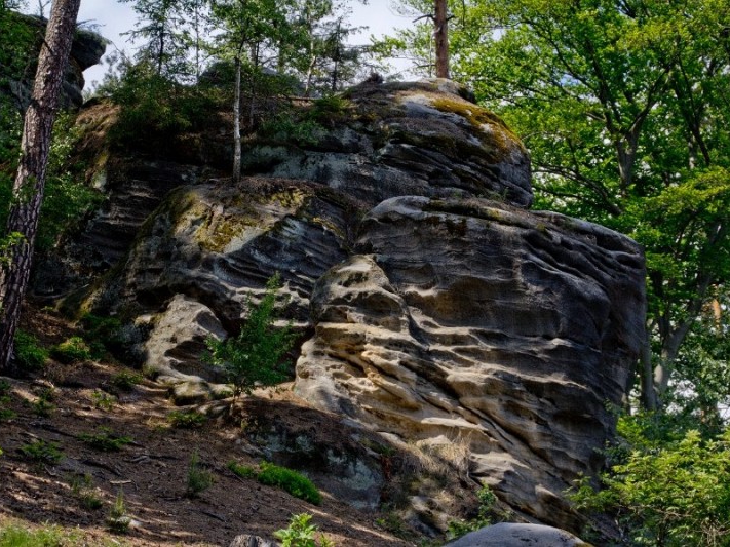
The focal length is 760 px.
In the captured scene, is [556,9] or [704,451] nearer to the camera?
[704,451]

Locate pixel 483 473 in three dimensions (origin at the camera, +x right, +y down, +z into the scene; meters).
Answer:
(2.12, 3.59, 13.61)

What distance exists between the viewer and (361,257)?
51.2 feet

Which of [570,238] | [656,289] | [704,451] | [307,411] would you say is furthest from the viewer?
[656,289]

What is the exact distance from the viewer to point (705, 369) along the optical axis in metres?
21.3

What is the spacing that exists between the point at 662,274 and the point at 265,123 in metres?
12.7

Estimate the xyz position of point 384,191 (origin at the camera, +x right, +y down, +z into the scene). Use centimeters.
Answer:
(49, -207, 1917)

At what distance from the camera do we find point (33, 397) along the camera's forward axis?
1187 centimetres

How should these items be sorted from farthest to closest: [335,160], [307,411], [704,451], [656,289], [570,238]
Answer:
[656,289]
[335,160]
[570,238]
[307,411]
[704,451]

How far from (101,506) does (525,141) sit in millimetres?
21558

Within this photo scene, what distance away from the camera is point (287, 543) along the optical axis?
6366mm

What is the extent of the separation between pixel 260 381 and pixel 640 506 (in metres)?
6.26

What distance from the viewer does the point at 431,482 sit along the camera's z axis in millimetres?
12739

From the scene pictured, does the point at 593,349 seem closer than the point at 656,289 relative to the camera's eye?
Yes

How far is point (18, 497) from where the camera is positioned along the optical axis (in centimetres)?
777

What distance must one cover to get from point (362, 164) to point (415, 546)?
10849mm

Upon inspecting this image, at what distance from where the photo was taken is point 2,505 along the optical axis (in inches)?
290

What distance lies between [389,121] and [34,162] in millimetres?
9670

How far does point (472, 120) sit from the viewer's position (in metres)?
21.0

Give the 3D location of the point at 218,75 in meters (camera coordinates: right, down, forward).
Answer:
(-3.80, -5.13, 19.71)

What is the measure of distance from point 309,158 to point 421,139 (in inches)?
119

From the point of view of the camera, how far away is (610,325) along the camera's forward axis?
1614 cm

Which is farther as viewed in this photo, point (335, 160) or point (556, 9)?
point (556, 9)
